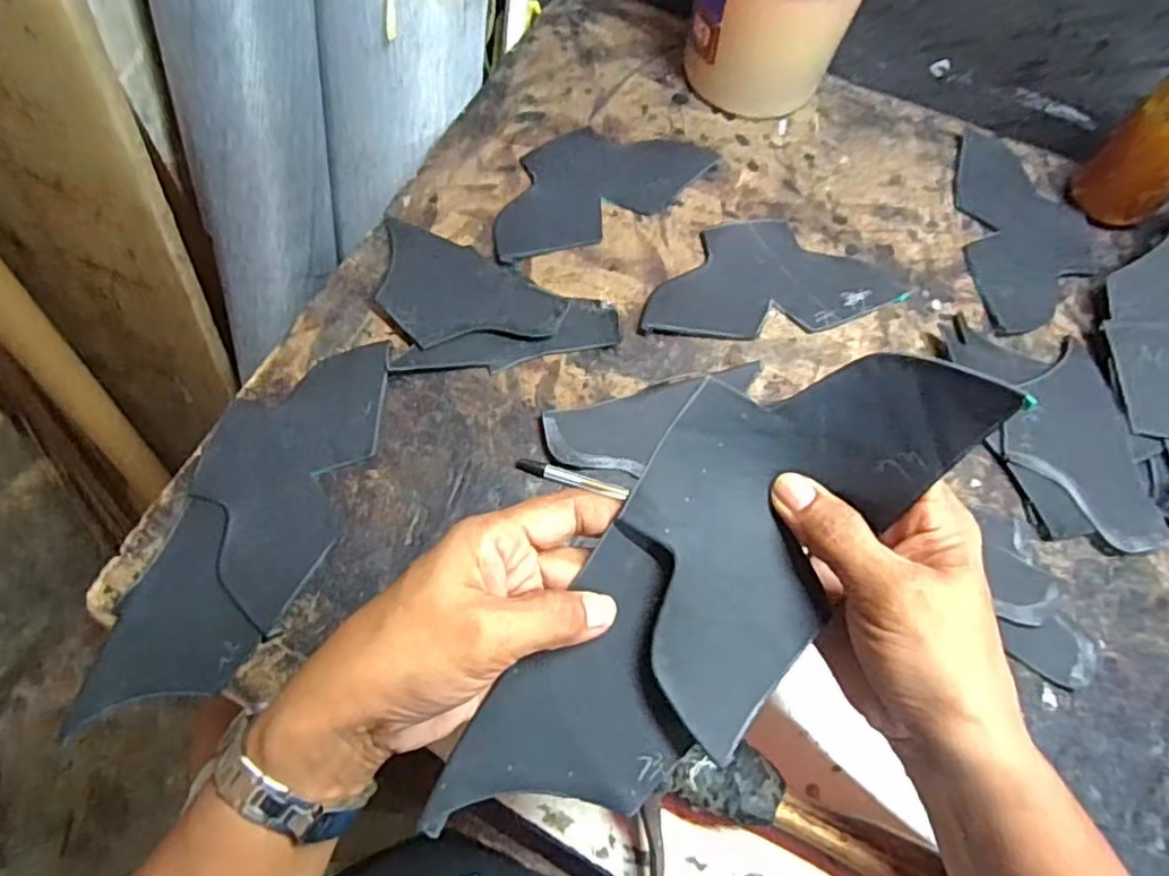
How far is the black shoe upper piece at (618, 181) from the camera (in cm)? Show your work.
Endpoints: (497, 259), (716, 152)
Actual size: about 17.7 cm
Size in pixels = sqrt((716 - 497)^2 + (259 - 152)^2) = 244 px
Focal length: about 690 px
Depth = focal length * actual size / size in pixels = 690 * 17.7 / 244 = 50.1 cm
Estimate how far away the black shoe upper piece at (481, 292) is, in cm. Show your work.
Endpoints: (386, 271), (553, 335)
Actual size: about 11.8 cm
Size in pixels = sqrt((553 - 386)^2 + (335 - 271)^2) = 179 px
Depth = focal length * actual size / size in pixels = 690 * 11.8 / 179 = 45.5 cm
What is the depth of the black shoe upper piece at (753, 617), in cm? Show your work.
Endpoints: (422, 831), (1025, 399)
Actual size: about 28.4 cm
Size in pixels = sqrt((1025 - 422)^2 + (831 - 399)^2) = 742 px
Depth = focal length * actual size / size in pixels = 690 * 28.4 / 742 = 26.4 cm
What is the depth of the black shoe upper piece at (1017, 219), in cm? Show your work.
Endpoints: (1000, 140), (1001, 336)
Actual size: about 14.2 cm
Size in pixels = sqrt((1001 - 1000)^2 + (336 - 140)^2) = 196 px
Depth = focal length * actual size / size in pixels = 690 * 14.2 / 196 = 50.0 cm
